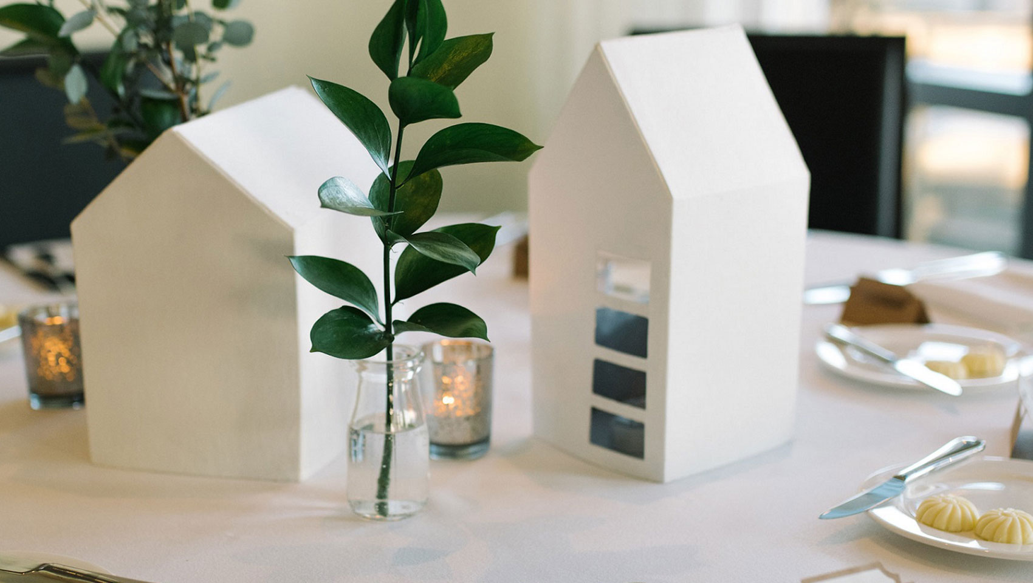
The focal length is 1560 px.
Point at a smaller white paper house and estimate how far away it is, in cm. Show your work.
Position in the image: (666, 259)
Edges: (657, 479), (679, 33)
Size in pixels = sqrt((679 - 657)**2 + (479 - 33)**2) = 447 px
Physical size ~ 27.3 cm
Distance = focal length * physical size / size in pixels = 1560 * 27.3 / 447 = 95.3 cm
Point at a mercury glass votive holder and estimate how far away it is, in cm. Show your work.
Position in the image: (457, 398)
Edges: (457, 340), (460, 458)
Size in pixels = sqrt((460 - 457)**2 + (458 - 340)**2) = 118 px
Physical size ~ 7.4 cm
Distance = focal length * physical size / size in pixels = 1560 * 7.4 / 118 = 97.8 cm
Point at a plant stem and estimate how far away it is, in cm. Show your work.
Position in the image: (389, 327)
Edges: (383, 516), (399, 126)
Size in pixels = sqrt((399 - 383)**2 + (516 - 126)**2) = 390 px
Physical size ~ 22.3 cm
Distance = focal length * physical size / size in pixels = 1560 * 22.3 / 390 = 89.2 cm
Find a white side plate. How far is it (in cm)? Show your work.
Position in the image: (919, 351)
Edges: (818, 353), (1019, 353)
Size in pixels = 1019 - 818 = 201 px
Physical size ~ 15.0 cm
Distance = focal length * physical size / size in pixels = 1560 * 15.0 / 201 = 116.4 cm
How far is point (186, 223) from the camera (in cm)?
93.3
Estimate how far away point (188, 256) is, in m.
0.93
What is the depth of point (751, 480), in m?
0.95
